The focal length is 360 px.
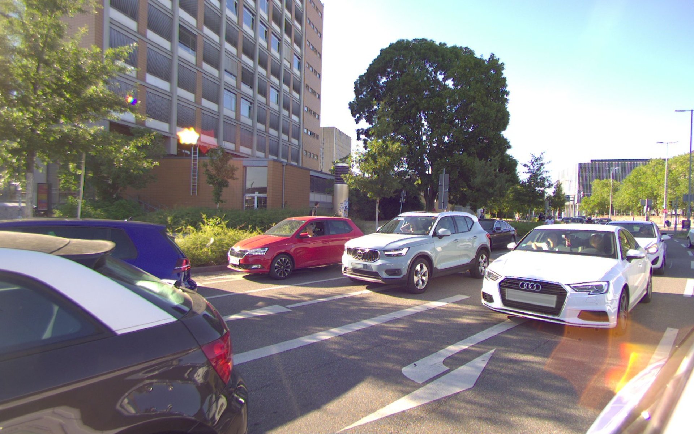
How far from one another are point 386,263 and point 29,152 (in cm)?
809

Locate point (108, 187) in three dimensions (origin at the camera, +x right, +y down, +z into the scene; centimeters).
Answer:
(-1686, -173, 2584)

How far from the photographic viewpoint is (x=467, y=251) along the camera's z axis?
8374 mm

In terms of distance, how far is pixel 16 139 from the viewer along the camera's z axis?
7388 millimetres

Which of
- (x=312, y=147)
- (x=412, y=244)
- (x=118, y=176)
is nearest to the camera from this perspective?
(x=412, y=244)

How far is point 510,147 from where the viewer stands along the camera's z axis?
34.6m

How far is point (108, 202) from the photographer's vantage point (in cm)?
2425

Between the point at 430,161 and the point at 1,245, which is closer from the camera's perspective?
the point at 1,245

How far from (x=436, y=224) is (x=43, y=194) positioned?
27567 mm

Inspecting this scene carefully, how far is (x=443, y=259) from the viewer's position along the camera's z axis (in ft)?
25.3

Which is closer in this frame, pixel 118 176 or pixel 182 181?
pixel 118 176

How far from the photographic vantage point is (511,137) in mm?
34446

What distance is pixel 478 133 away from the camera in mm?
32231

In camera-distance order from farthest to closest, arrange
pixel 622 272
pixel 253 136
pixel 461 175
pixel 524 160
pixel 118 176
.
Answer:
1. pixel 253 136
2. pixel 461 175
3. pixel 524 160
4. pixel 118 176
5. pixel 622 272

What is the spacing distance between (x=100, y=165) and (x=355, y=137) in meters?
18.2

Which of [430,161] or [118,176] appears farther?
[430,161]

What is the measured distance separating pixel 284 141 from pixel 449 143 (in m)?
27.9

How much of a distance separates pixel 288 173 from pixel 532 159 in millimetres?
22223

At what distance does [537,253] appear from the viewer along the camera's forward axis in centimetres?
541

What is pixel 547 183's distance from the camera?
32.3m

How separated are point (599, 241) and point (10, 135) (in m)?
11.6

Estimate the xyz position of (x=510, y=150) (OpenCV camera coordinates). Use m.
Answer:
(17.65, -6.27, 37.60)

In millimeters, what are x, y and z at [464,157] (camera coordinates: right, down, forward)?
(10294, -4441, 30187)
